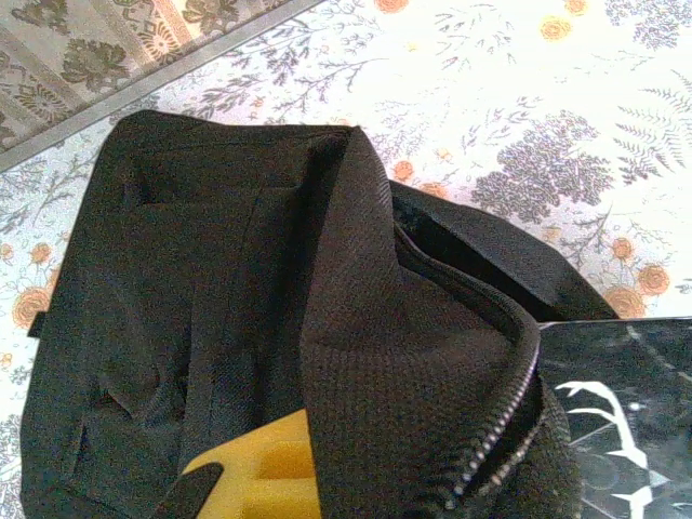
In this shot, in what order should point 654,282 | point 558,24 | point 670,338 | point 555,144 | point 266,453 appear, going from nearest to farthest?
point 266,453
point 670,338
point 654,282
point 555,144
point 558,24

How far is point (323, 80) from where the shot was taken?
0.453 meters

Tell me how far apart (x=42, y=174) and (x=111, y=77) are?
0.430 feet

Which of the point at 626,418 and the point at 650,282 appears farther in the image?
the point at 650,282

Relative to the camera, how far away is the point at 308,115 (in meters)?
0.445

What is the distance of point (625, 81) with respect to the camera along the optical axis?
1.433 feet

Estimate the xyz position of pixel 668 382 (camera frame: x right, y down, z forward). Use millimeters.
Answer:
(148, 56, 193)

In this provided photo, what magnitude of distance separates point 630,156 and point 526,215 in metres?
0.126

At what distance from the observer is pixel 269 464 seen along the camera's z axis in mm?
70

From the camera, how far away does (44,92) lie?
441 mm

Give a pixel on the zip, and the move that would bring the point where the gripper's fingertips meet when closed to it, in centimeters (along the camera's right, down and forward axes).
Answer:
(492, 433), offset (2.0, -0.8, -2.9)

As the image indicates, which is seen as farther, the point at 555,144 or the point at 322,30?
the point at 322,30

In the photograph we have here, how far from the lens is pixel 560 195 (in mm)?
411

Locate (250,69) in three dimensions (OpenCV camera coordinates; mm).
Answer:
(-109, -210, 461)

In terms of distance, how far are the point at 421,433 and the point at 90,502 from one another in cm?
32.1

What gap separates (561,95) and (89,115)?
0.512 meters

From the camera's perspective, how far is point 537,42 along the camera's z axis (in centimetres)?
45.3

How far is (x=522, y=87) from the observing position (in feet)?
1.446
